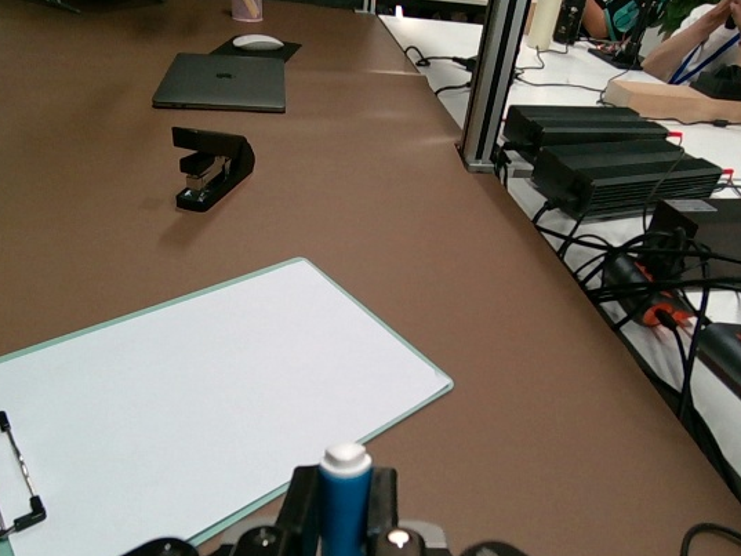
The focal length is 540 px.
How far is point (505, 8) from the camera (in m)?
0.682
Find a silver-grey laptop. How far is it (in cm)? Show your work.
Pixel: (218, 82)
Edges: (164, 79), (285, 84)
Span in pixels = √((285 − 164)² + (84 − 79)²) = 121 px
Actual span ≈ 21.1 cm
Depth = focal length × actual span ÷ span in pixels = 540 × 21.1 ÷ 121 = 94.2 cm
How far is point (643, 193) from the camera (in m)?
0.711
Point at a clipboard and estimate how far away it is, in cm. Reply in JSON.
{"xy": [163, 420], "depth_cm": 36.9}
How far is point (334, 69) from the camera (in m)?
1.140
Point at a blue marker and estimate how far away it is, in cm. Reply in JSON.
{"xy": [344, 471], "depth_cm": 15.2}
